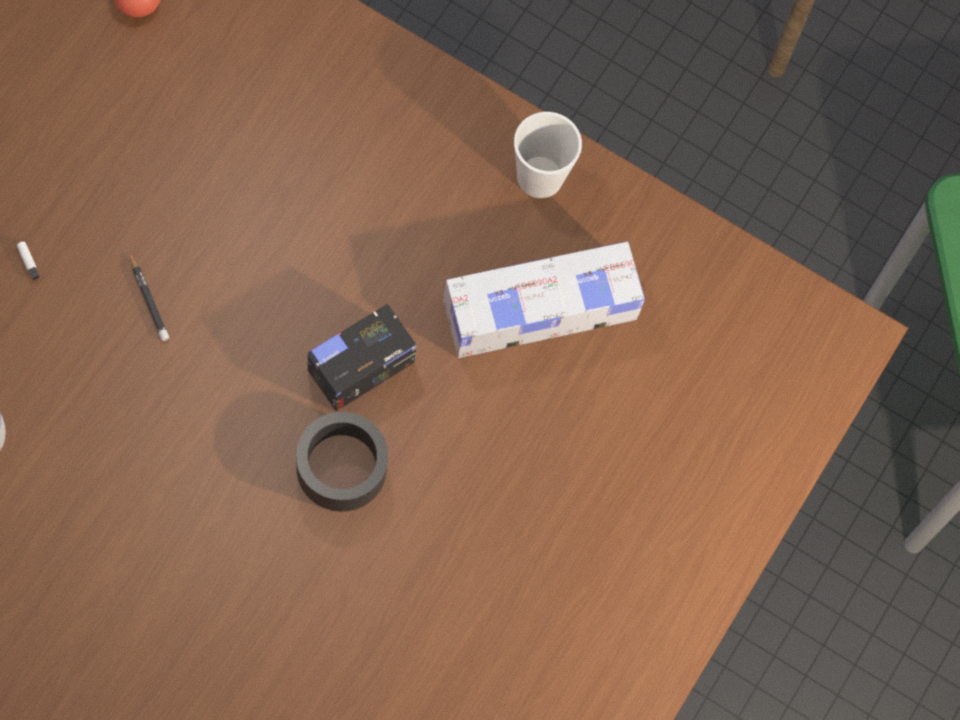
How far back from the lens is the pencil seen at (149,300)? It's 2.67 meters away.
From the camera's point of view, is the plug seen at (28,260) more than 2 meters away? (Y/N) Y
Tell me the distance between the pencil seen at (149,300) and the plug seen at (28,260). Just about 0.14 meters.
